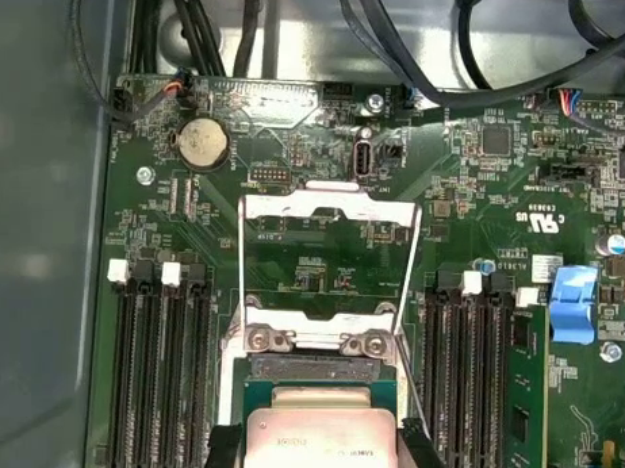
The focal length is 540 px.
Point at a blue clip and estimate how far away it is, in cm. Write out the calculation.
Position in the image: (571, 299)
Endpoints: (571, 342), (574, 266)
Size in pixels = √((574 - 571)² + (342 - 266)²) = 76 px
True size ≈ 3.0 cm
Depth = focal length × true size / size in pixels = 540 × 3.0 / 76 = 21.3 cm
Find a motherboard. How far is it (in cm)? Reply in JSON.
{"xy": [544, 380], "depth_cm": 18.4}
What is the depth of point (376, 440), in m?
0.148
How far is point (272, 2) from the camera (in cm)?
24.6
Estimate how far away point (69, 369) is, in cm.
20.1
